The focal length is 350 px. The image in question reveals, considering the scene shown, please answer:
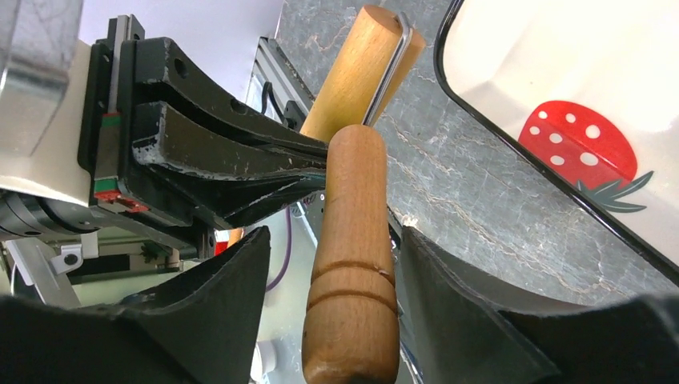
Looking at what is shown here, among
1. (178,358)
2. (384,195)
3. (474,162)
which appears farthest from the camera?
(474,162)

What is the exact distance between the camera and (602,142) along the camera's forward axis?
189 millimetres

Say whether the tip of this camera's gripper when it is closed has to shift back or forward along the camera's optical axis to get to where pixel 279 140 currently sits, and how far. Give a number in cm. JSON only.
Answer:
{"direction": "forward", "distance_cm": 2.1}

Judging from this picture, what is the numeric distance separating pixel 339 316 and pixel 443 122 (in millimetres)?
228

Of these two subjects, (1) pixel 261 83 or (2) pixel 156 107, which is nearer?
(2) pixel 156 107

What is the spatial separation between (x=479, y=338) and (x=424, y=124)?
0.260 meters

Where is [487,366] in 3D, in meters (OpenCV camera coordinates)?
(0.028, 0.032, 0.064)

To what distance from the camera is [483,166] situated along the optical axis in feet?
0.843

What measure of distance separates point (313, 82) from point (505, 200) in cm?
32.6

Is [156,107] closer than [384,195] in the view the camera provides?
Yes

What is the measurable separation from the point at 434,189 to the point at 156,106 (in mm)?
233

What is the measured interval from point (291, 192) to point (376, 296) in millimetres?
107

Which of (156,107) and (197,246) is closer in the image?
(156,107)

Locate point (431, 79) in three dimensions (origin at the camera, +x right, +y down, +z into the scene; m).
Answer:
(0.081, -0.098, 0.297)

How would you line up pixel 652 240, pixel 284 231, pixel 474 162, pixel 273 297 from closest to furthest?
1. pixel 652 240
2. pixel 474 162
3. pixel 284 231
4. pixel 273 297

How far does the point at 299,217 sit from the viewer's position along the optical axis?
521 mm

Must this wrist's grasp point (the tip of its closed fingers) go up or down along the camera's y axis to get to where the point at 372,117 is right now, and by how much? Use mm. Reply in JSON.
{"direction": "up", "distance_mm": 57}

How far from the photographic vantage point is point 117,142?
114 mm

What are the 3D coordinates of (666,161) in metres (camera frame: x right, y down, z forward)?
(0.160, -0.016, 0.167)

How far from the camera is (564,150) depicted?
0.202 meters

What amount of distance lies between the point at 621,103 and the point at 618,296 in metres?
0.104

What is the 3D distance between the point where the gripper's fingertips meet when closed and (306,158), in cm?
4.9

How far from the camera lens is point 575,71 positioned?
0.656 feet

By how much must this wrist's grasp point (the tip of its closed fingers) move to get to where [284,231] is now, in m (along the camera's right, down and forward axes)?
(-0.086, 0.045, 0.418)

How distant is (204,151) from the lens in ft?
0.439

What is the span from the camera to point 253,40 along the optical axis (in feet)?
2.160

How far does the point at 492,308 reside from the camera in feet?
0.208
